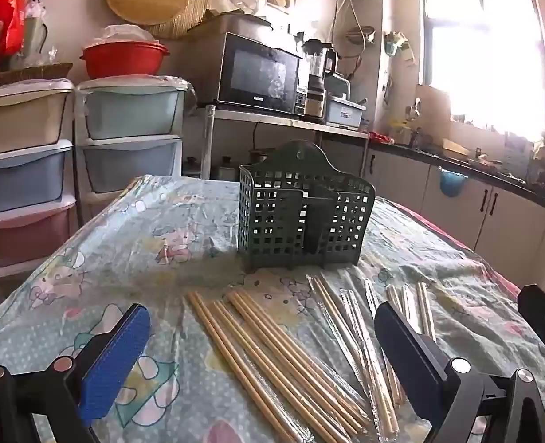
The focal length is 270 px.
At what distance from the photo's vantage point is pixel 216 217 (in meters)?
0.504

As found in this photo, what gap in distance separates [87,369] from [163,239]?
13.98 inches

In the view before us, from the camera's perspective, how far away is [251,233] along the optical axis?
1.080ft

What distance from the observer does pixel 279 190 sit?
0.317 metres

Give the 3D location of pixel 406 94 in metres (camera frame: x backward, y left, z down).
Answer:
(-1.843, -1.083, -1.024)

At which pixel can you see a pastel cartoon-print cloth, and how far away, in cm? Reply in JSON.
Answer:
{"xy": [37, 288], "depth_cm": 22.0}

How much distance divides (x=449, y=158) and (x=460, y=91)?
0.768 m

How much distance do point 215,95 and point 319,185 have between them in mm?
625

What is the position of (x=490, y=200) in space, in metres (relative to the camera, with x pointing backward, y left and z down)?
(-1.166, -1.217, -0.132)

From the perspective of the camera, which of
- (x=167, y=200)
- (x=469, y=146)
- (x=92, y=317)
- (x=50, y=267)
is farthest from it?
(x=469, y=146)

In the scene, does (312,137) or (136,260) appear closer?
(136,260)

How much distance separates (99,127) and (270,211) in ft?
2.042

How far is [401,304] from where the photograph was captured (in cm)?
30.2

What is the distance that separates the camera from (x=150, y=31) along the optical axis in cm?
83.6

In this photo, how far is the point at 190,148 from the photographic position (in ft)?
3.924

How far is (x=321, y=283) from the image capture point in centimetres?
32.7

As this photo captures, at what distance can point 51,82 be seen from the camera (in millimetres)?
462

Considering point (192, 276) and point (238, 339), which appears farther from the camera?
point (192, 276)
